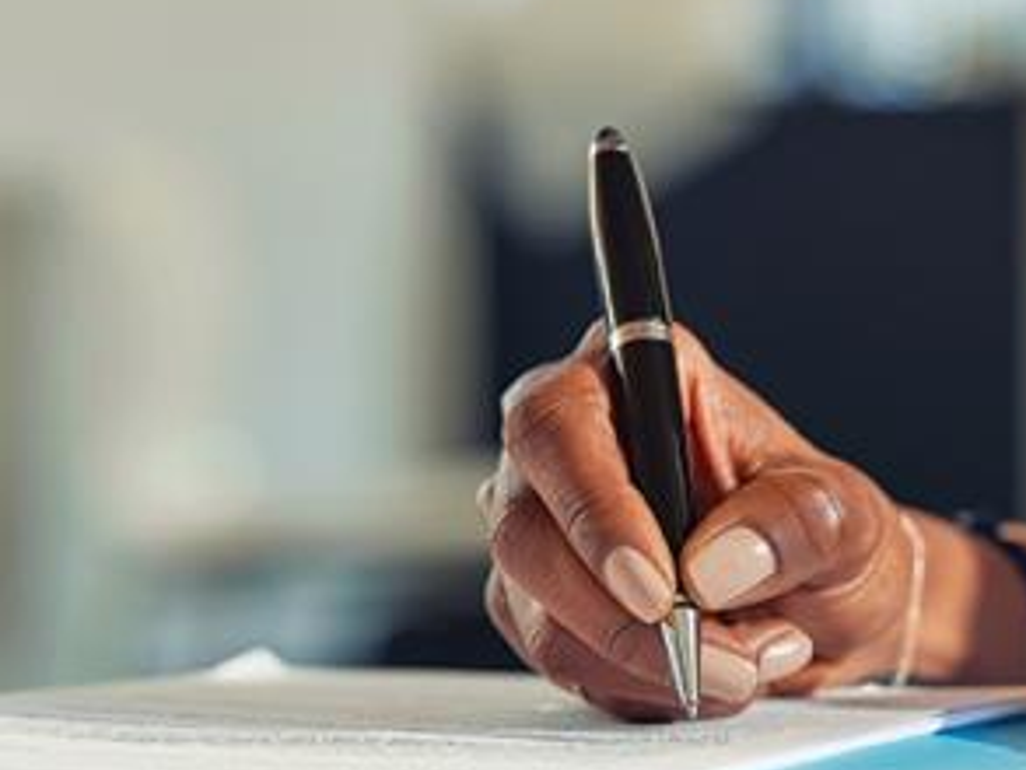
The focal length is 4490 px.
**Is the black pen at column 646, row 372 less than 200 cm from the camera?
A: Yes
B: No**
A

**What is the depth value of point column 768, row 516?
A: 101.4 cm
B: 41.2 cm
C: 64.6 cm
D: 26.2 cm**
A

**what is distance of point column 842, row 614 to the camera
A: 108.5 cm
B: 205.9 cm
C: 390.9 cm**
A

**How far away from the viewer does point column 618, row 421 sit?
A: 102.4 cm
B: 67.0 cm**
A

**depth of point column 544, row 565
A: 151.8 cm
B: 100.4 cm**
B

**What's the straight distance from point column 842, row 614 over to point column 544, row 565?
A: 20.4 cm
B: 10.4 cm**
B

